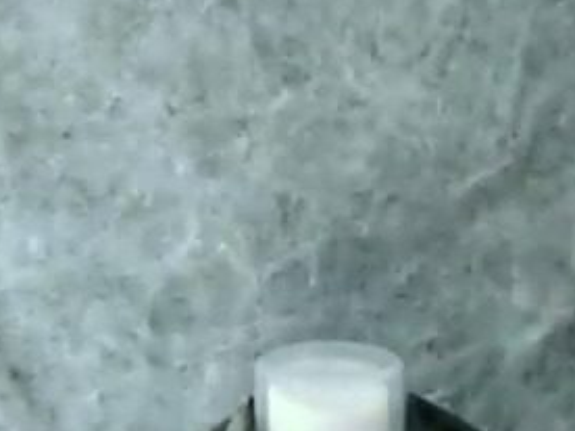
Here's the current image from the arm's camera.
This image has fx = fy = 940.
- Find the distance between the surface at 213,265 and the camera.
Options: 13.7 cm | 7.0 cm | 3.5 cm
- 13.7 cm
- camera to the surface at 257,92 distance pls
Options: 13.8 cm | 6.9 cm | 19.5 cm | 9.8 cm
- 13.8 cm
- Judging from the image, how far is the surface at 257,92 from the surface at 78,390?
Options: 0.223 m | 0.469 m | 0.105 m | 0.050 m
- 0.050 m
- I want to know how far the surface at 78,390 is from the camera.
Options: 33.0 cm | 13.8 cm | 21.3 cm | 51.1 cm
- 13.8 cm
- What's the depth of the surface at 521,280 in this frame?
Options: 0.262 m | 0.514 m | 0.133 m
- 0.133 m
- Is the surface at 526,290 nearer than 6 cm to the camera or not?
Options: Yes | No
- No
